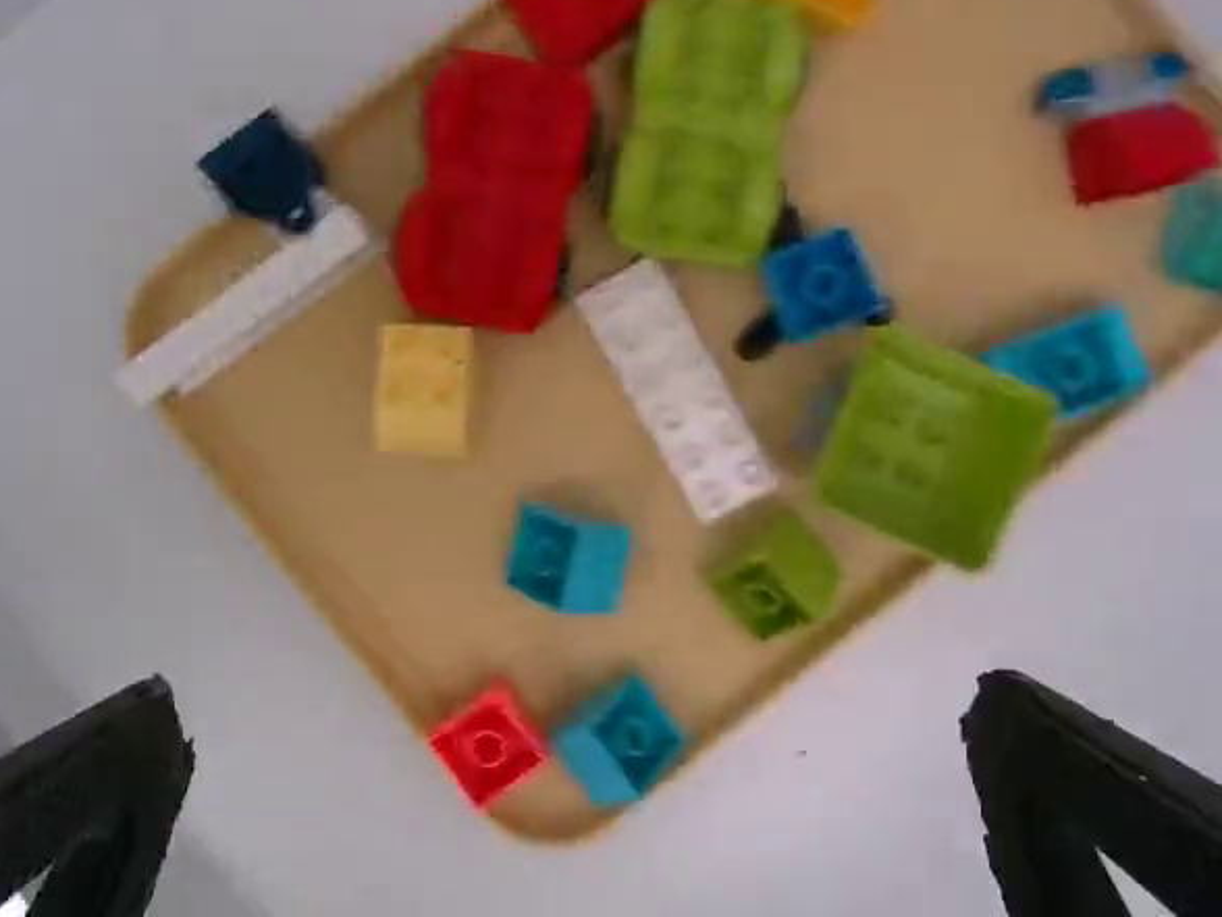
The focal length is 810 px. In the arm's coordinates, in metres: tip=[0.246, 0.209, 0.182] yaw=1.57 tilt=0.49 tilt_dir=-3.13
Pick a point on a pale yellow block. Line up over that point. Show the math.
Pale yellow block: pixel (427, 389)
Going straight down, the gripper lands at: (582, 545)
Gap right in the image ≈ -0.055 m
Gap up in the image ≈ 0.054 m
Image right, in the arm's axes = (cos(yaw), sin(yaw)) = (cos(1.57), sin(1.57)) = (0.001, 1.000)
Image up, in the arm's axes = (-sin(yaw), cos(yaw)) = (-1.000, 0.001)
Move = gap right * image right + gap up * image up = -0.055 * (0.001, 1.000) + 0.054 * (-1.000, 0.001) = (-0.054, -0.055) m
Goal = tip + move = (0.246, 0.209) + (-0.054, -0.055) = (0.192, 0.154) m
Distance to move = sqrt((-0.054)^2 + (-0.055)^2) = 0.077 m
Lined up before moving (within 0.02 m)? 0.077 >= 0.02, so no
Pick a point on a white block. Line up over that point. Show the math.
White block: pixel (246, 304)
Going straight down, the gripper lands at: (582, 545)
Gap right in the image ≈ -0.110 m
Gap up in the image ≈ 0.081 m
Image right, in the arm's axes = (cos(yaw), sin(yaw)) = (cos(1.57), sin(1.57)) = (0.001, 1.000)
Image up, in the arm's axes = (-sin(yaw), cos(yaw)) = (-1.000, 0.001)
Move = gap right * image right + gap up * image up = -0.110 * (0.001, 1.000) + 0.081 * (-1.000, 0.001) = (-0.081, -0.110) m
Goal = tip + move = (0.246, 0.209) + (-0.081, -0.110) = (0.165, 0.099) m
Distance to move = sqrt((-0.081)^2 + (-0.110)^2) = 0.137 m
Lined up before moving (within 0.02 m)? 0.137 >= 0.02, so no
